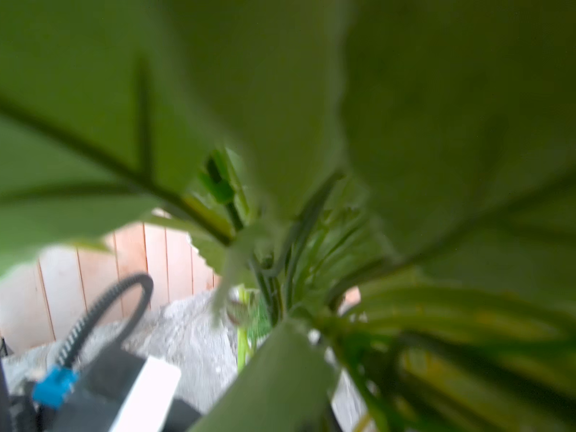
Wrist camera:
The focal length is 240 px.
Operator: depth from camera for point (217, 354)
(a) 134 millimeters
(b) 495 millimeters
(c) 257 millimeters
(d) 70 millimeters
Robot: (b) 495 millimeters
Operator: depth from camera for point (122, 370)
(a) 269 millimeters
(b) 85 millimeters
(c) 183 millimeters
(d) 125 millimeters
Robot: (d) 125 millimeters
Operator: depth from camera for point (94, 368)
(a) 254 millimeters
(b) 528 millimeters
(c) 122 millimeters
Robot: (c) 122 millimeters
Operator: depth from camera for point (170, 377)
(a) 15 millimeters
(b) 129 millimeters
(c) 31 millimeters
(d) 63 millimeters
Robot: (b) 129 millimeters
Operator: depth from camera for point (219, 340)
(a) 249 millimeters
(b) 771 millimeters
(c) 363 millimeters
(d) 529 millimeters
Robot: (d) 529 millimeters
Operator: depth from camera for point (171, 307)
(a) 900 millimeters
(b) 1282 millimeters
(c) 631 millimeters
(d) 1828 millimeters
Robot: (c) 631 millimeters
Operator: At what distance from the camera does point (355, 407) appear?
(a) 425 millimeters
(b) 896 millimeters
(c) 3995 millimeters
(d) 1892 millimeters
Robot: (a) 425 millimeters
